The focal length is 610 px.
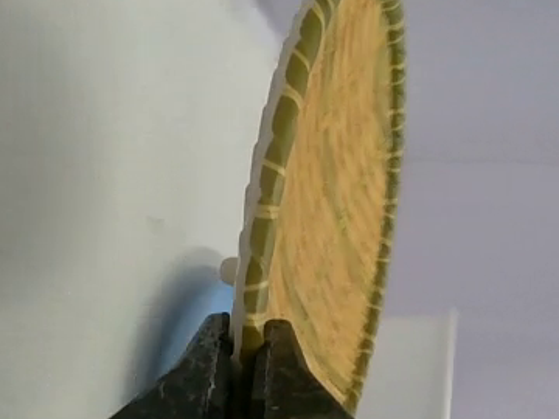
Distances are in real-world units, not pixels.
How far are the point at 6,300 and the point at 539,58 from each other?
1.748 feet

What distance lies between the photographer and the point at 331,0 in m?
0.140

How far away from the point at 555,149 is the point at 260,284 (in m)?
0.821

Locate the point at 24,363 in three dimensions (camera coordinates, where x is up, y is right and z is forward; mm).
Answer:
(-64, -106, 247)

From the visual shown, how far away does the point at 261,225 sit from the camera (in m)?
0.121

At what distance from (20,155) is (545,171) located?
0.844m

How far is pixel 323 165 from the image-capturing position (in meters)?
0.185

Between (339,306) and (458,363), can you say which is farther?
(458,363)

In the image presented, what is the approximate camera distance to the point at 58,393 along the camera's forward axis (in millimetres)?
269

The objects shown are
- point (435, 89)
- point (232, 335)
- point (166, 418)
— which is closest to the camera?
point (166, 418)

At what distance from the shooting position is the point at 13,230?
240mm

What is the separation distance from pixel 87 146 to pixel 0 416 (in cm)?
12.5

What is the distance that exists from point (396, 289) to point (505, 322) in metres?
0.167

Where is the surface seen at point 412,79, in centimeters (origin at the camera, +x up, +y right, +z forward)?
(13.9, 14.4, 67.6)

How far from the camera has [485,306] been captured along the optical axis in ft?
2.984

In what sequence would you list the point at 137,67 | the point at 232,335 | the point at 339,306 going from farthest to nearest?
the point at 137,67 → the point at 339,306 → the point at 232,335

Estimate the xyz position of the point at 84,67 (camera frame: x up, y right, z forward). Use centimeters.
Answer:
(6.4, -8.9, 28.3)

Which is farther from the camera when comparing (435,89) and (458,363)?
(458,363)

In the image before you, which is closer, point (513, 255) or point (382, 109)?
point (382, 109)

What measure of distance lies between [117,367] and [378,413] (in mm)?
320

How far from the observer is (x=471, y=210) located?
94.0cm

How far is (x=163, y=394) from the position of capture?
92 mm

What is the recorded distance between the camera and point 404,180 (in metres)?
0.976
